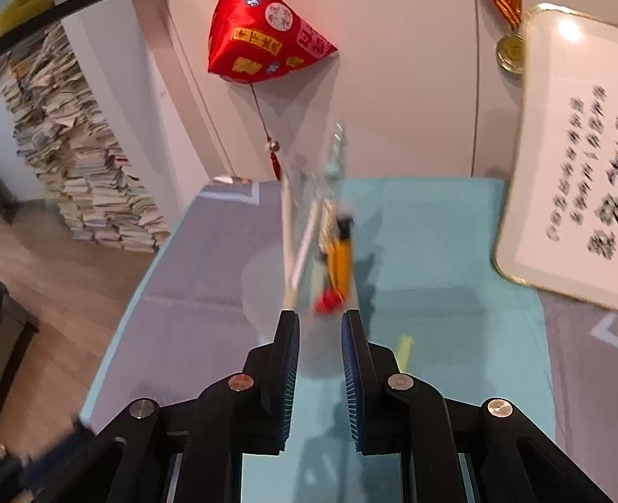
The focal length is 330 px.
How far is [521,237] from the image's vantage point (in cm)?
23.6

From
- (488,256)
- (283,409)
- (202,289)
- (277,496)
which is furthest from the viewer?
(202,289)

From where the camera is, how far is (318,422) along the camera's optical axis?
225 mm

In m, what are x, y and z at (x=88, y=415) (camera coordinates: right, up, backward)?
(-0.233, -0.175, -0.254)

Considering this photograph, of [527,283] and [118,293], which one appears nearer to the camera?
[527,283]

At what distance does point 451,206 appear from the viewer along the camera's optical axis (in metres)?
0.333

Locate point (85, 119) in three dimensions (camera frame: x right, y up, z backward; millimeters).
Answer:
(-669, 378, -745)

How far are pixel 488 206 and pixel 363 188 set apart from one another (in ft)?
0.490

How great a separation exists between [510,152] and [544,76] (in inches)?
14.81

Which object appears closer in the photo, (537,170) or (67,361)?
(537,170)

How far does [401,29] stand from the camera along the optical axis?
0.397m

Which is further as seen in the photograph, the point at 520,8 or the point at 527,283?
the point at 520,8

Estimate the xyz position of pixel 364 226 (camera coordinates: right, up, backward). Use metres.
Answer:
(0.059, 0.027, -0.344)

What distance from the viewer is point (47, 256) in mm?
1446

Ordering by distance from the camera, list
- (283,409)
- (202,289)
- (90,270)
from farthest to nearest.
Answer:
(90,270)
(202,289)
(283,409)

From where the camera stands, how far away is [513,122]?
45.2 cm

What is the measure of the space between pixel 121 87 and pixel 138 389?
1.888 ft

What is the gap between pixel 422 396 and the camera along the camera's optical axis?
7.4 cm

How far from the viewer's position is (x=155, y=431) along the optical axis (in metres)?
0.064

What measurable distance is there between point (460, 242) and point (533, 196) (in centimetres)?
9.4

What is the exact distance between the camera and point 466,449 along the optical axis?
6.5cm

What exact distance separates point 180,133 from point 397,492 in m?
0.663

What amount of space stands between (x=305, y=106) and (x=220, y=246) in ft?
1.074
